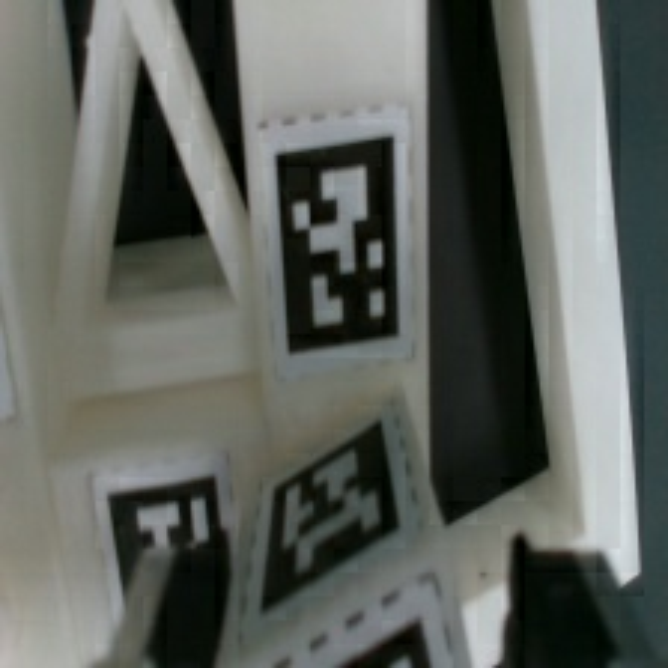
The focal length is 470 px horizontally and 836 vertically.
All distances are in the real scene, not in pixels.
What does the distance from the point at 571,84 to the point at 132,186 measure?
0.493ft

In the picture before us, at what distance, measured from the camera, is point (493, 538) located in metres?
0.193

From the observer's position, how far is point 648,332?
19.6cm

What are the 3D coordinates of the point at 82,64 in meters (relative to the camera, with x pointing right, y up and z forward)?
(-0.089, 0.051, 0.163)

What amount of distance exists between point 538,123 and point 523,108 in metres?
0.011

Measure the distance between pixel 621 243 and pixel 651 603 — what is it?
0.103 m

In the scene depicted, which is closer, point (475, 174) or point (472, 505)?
point (475, 174)

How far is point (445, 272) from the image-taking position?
7.35 inches

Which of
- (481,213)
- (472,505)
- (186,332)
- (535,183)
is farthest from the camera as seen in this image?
(472,505)

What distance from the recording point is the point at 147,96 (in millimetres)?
168

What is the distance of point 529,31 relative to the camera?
0.469 ft

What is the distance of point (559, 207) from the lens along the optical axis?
0.152 metres

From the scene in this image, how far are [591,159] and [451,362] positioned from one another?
0.220 feet

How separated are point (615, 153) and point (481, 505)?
0.096 metres

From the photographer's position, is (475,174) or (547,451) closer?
(475,174)

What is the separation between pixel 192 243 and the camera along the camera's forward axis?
0.171 meters

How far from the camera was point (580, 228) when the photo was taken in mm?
154

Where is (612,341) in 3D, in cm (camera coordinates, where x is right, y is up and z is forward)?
(9.4, -0.2, 16.2)

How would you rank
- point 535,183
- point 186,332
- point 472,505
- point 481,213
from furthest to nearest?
point 472,505 → point 481,213 → point 535,183 → point 186,332

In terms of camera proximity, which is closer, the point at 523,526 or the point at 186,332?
the point at 186,332

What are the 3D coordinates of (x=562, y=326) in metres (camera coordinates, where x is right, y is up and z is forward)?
(0.077, 0.000, 0.162)

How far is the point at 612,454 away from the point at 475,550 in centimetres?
5.5

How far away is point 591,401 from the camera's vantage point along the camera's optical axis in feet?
0.544
